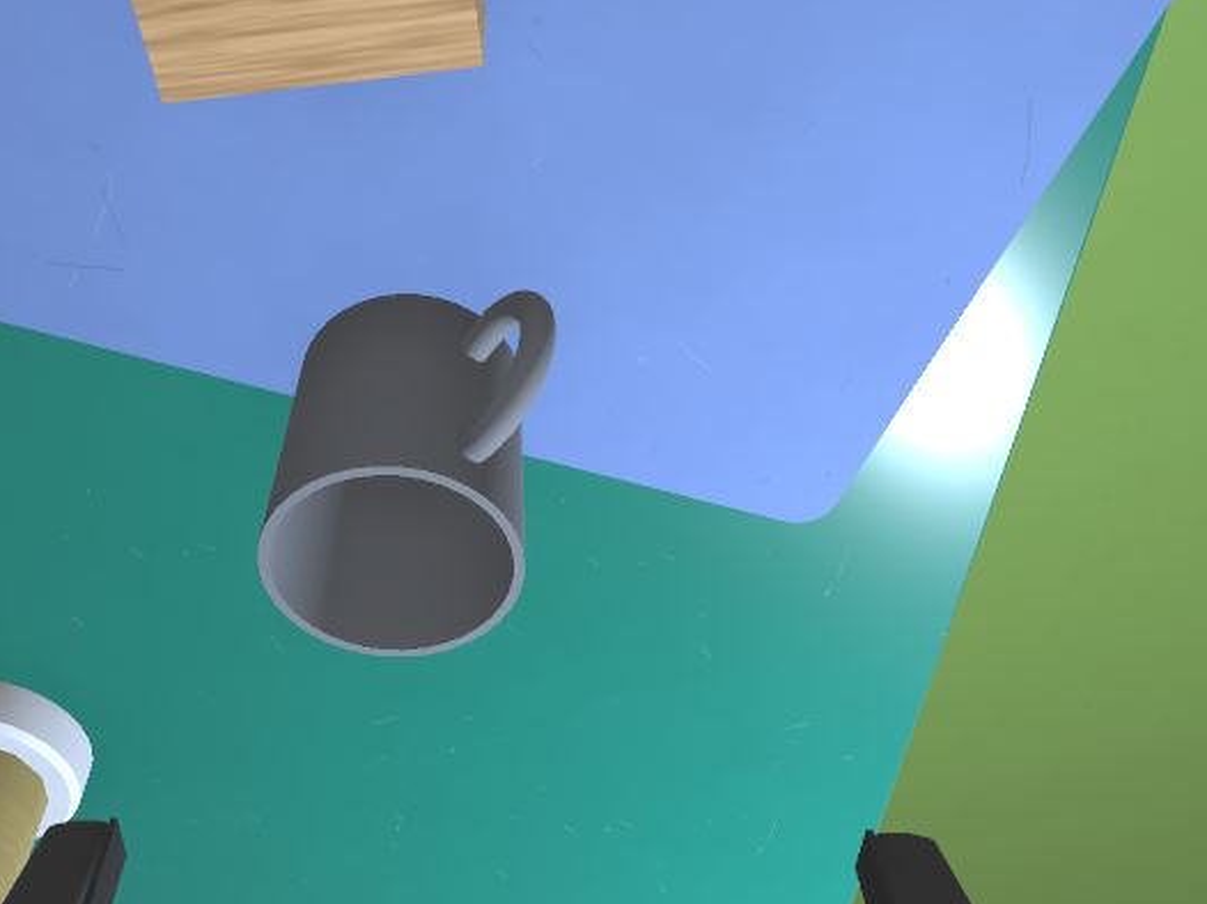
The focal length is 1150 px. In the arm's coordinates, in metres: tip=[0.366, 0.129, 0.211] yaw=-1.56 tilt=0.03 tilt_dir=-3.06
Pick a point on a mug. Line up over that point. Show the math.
Mug: pixel (407, 421)
Spot straight below the gripper: (497, 42)
Gap right in the image ≈ -0.023 m
Gap up in the image ≈ -0.085 m
Image right, in the arm's axes = (cos(yaw), sin(yaw)) = (cos(-1.56), sin(-1.56)) = (0.011, -1.000)
Image up, in the arm's axes = (-sin(yaw), cos(yaw)) = (1.000, 0.011)
Move = gap right × image right + gap up × image up = -0.023 × (0.011, -1.000) + (-0.085) × (1.000, 0.011) = (-0.085, 0.022) m
Target = tip + move = (0.366, 0.129) + (-0.085, 0.022) = (0.281, 0.151) m
Distance to move = √((-0.085)² + 0.022²) = 0.088 m
Lined up already (within 0.02 m)? 0.088 ≥ 0.02, so no
